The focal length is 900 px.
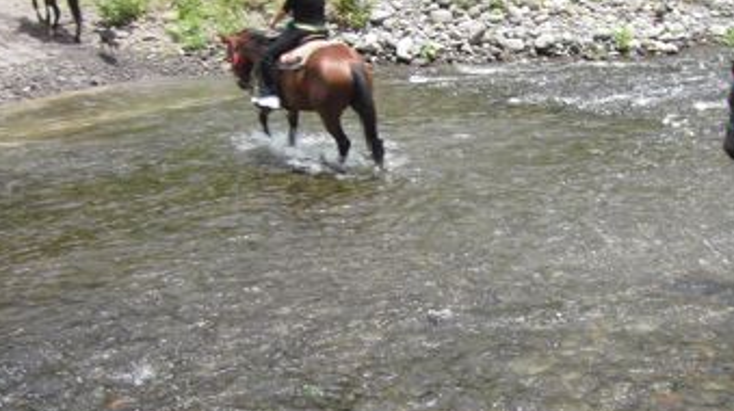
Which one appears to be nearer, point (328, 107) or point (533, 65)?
point (328, 107)

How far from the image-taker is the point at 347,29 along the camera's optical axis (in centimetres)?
1938

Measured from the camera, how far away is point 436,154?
37.5 feet

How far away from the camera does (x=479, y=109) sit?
1377 centimetres

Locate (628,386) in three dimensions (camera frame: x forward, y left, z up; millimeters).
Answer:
(5519, -1664, -1150)

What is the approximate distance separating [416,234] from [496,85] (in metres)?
7.31

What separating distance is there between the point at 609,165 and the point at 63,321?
20.2 ft

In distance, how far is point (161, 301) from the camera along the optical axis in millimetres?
7612

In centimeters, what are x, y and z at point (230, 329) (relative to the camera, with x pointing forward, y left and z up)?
(695, 101, -95)

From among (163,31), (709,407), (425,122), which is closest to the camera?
(709,407)

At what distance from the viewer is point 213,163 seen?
11.9 metres

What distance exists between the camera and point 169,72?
18.7 m

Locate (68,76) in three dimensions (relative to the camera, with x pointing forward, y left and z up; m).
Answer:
(18.20, 5.61, 2.43)

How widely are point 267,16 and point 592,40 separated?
24.0 feet

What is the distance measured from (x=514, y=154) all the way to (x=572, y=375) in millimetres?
5699

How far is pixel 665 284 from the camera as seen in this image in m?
7.04

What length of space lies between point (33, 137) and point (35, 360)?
8.21 meters

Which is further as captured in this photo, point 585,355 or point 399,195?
point 399,195

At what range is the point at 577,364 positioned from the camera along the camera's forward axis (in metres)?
5.88

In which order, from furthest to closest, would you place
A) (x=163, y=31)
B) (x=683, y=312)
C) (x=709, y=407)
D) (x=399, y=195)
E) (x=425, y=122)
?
(x=163, y=31) → (x=425, y=122) → (x=399, y=195) → (x=683, y=312) → (x=709, y=407)

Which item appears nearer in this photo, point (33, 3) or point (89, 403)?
point (89, 403)

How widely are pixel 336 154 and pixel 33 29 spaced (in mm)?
11237

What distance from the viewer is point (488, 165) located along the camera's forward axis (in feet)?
35.2
